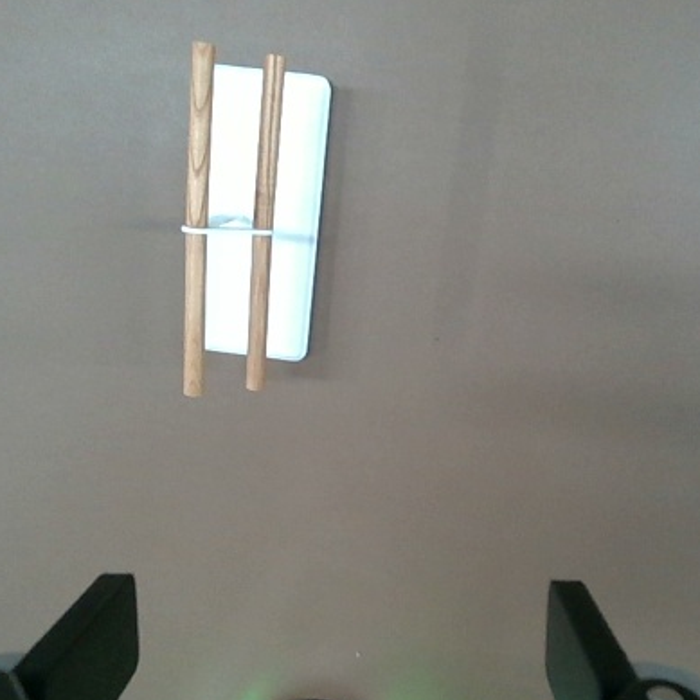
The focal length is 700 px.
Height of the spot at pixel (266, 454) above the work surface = 0 centimetres
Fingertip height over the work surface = 46 centimetres
